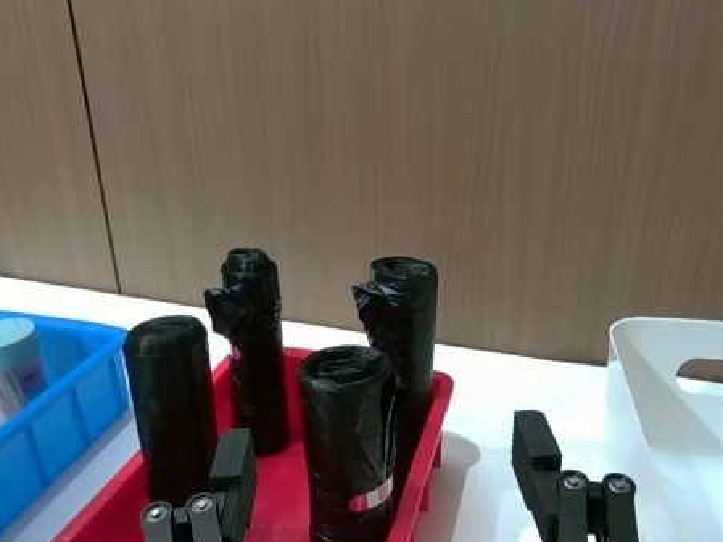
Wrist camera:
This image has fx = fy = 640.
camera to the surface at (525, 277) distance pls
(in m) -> 0.592
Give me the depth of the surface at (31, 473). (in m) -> 0.447
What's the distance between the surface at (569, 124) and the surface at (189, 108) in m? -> 0.370
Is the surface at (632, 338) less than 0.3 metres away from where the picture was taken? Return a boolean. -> false
